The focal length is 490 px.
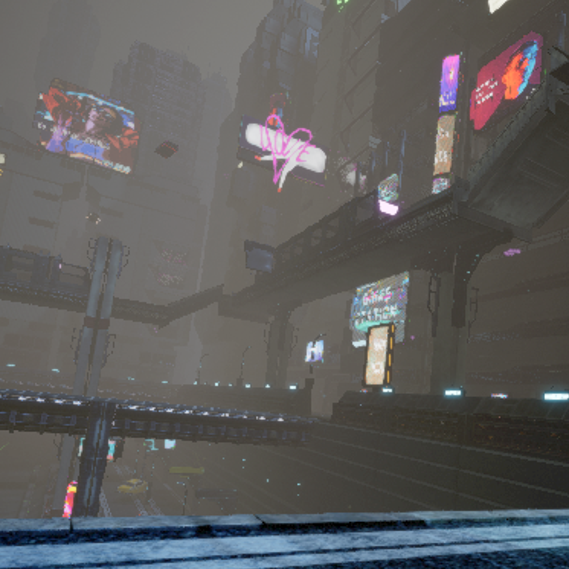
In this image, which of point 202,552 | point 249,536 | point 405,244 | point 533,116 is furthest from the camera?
point 405,244

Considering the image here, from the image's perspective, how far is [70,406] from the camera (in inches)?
1035

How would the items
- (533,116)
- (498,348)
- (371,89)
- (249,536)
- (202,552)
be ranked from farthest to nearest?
(371,89)
(498,348)
(533,116)
(249,536)
(202,552)

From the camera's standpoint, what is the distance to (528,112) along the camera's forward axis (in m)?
21.5

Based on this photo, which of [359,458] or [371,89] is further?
[371,89]

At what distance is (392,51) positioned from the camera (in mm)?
56814

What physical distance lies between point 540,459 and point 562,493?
4.35ft

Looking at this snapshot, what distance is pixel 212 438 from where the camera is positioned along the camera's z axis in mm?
29167

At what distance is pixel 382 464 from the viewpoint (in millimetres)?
23656

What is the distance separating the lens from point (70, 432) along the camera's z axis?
26.5 m

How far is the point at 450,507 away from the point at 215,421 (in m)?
15.1

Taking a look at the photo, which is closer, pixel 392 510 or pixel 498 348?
pixel 392 510

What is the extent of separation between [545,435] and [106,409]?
21.9m

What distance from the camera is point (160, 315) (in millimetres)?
53520

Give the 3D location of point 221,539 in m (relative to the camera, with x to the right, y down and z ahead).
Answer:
(-0.41, 1.69, 3.11)

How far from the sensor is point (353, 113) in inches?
2867

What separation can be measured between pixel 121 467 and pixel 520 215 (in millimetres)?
73914

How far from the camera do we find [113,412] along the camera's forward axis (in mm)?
27216

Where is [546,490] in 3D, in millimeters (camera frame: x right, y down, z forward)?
(8920, 6993, 14916)

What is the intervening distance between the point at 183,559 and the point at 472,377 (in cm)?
3622

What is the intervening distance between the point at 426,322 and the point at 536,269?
11860 mm

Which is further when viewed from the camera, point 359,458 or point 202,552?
point 359,458

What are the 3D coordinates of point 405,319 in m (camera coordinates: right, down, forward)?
(10.78, 3.23, 42.07)
